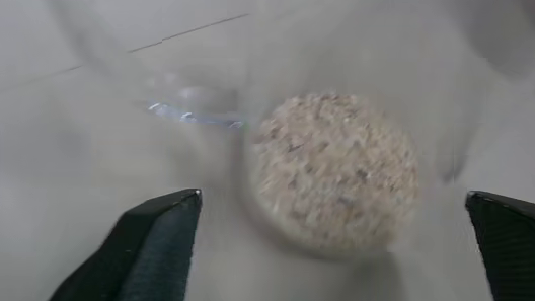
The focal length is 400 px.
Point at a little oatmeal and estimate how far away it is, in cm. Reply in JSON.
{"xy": [334, 172], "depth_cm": 13.1}
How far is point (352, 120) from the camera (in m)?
0.144
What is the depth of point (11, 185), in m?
0.115
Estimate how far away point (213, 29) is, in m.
0.162
